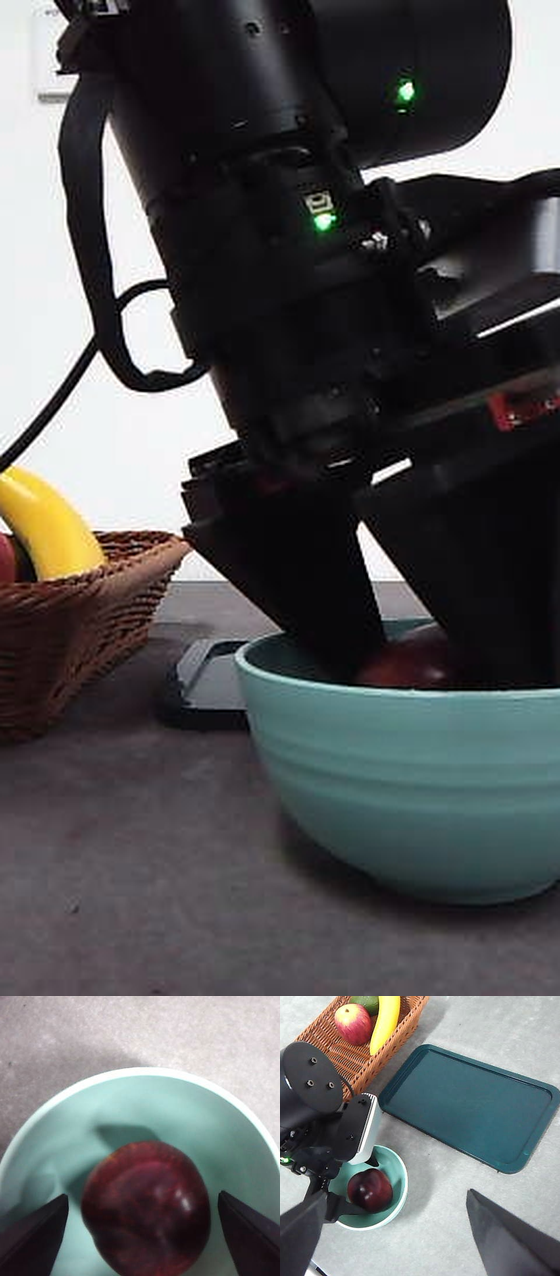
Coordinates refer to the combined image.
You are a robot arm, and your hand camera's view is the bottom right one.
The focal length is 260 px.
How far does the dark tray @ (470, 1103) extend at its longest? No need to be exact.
Approximately 27 centimetres.
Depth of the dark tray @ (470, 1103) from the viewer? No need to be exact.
Approximately 44 centimetres.
